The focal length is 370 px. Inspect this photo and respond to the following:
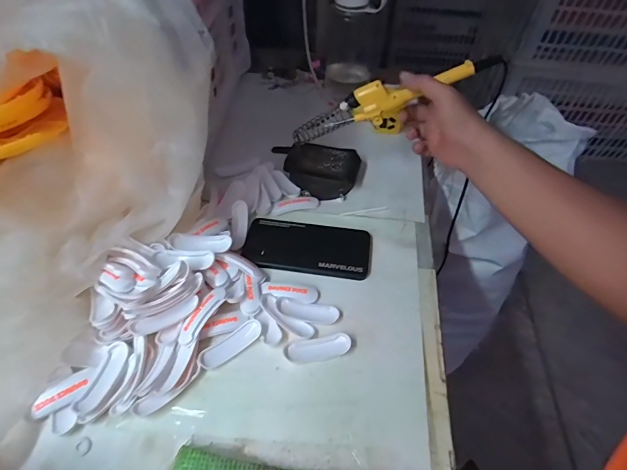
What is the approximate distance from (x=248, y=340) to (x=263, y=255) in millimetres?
112

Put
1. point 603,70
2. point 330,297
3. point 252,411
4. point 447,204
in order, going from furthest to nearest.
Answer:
point 603,70 → point 447,204 → point 330,297 → point 252,411

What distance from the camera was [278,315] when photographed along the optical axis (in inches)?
16.39

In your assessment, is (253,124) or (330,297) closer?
(330,297)

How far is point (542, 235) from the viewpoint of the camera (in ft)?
1.254

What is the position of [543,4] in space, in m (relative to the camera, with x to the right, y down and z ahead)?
(0.806, -0.806, 1.303)

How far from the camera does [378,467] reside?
1.105 feet

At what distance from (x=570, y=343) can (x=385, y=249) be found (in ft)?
3.259

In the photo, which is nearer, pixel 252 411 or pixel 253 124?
pixel 252 411

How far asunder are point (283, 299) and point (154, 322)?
13.8cm

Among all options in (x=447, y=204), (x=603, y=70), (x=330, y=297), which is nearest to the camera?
(x=330, y=297)

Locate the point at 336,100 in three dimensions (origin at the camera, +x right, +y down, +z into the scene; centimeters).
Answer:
(4.4, -25.9, 71.7)

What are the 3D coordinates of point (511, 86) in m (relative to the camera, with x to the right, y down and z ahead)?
(0.845, -0.636, 1.594)

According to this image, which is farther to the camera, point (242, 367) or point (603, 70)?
point (603, 70)

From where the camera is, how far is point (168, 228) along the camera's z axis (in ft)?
1.376

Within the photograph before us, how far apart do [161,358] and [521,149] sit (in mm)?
442

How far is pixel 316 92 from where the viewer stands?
73.2cm

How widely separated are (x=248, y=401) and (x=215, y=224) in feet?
0.703

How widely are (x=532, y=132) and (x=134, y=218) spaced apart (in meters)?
0.767

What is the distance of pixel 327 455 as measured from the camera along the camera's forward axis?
34.1 centimetres

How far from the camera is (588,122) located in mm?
1657

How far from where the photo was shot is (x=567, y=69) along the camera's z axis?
146.2cm

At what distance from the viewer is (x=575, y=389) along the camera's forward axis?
1.122 meters
